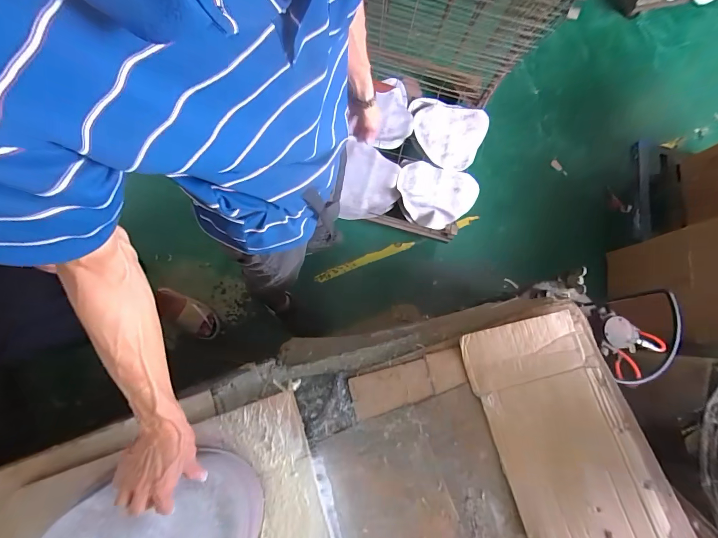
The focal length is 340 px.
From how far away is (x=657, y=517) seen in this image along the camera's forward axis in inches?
24.16

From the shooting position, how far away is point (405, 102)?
5.013 feet

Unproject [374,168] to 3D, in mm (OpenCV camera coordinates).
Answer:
(68, -434, 1436)

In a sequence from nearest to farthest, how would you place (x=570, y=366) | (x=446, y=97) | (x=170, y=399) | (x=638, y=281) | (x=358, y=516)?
(x=170, y=399) < (x=358, y=516) < (x=570, y=366) < (x=638, y=281) < (x=446, y=97)

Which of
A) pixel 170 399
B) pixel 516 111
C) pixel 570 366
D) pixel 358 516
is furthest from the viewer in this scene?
pixel 516 111

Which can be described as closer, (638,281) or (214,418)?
(214,418)

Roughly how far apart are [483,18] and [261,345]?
145.4 centimetres

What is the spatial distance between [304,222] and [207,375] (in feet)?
3.169

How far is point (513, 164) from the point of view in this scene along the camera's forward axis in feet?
5.741

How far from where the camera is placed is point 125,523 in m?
0.513

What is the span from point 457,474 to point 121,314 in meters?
0.612

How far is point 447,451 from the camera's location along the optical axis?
0.637 meters

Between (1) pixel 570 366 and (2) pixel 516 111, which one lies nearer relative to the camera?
(1) pixel 570 366

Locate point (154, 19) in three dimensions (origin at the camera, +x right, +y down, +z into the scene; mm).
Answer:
(-106, -130, 175)

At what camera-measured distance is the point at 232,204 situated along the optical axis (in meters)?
0.446

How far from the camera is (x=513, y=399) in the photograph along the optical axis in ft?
2.157

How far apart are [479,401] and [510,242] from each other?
117.6cm

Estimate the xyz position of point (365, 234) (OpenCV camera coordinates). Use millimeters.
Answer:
(27, -160, 1542)

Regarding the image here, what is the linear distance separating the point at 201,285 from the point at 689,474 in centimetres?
164.6

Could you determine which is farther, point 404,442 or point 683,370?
point 683,370

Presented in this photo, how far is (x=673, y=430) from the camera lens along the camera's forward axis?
0.931 m

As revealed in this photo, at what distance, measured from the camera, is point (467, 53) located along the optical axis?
4.375 feet

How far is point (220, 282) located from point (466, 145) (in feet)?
4.044
